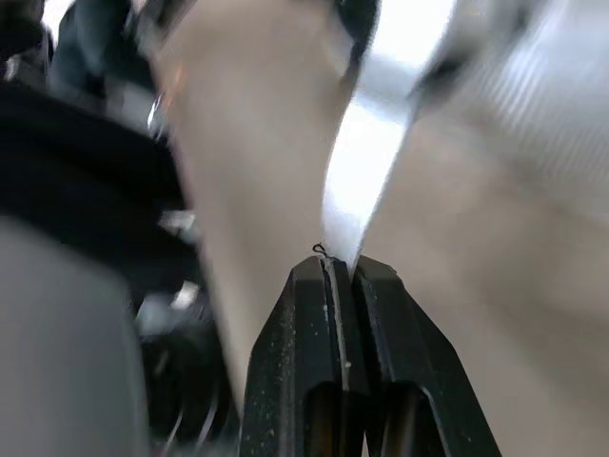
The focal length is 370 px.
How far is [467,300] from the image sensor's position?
0.115 m

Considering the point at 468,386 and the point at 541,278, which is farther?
the point at 541,278

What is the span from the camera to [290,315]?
2.58 inches

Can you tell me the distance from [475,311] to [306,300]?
6.9 centimetres

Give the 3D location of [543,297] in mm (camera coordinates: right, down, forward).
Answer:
(68, 20, 104)

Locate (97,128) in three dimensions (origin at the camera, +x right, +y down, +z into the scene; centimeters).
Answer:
(-44.5, -21.6, 78.2)

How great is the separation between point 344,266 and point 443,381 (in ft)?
0.095

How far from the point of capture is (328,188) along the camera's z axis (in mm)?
79

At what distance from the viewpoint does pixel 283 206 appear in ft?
0.582

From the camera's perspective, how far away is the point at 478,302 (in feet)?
0.370

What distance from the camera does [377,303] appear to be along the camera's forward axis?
0.066 meters

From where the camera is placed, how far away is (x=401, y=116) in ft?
0.226

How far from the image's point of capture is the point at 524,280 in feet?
0.352

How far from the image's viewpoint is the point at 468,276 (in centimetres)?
11.7

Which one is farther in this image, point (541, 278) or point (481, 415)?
point (541, 278)

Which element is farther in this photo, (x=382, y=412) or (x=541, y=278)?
(x=541, y=278)

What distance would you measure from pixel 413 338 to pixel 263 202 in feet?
0.442

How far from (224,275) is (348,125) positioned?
13.2 cm

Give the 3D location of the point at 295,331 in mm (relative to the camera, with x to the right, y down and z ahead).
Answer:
(-2, 17, 62)

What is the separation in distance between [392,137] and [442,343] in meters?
0.038
